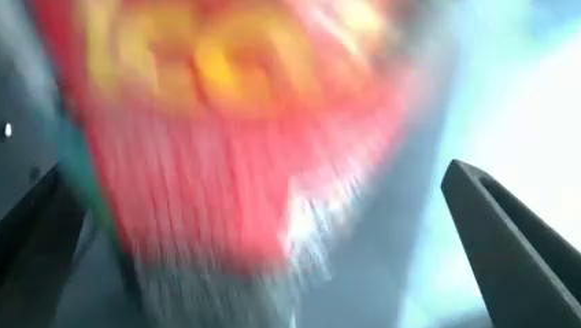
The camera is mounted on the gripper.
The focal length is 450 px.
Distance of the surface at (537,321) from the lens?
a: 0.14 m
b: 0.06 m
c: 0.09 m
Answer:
c
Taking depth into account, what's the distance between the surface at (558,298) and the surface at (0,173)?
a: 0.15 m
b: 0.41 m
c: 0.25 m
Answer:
a
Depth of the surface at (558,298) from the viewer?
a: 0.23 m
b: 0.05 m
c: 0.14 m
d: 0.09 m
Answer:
d
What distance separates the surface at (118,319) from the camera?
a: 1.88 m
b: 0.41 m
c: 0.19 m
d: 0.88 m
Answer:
c
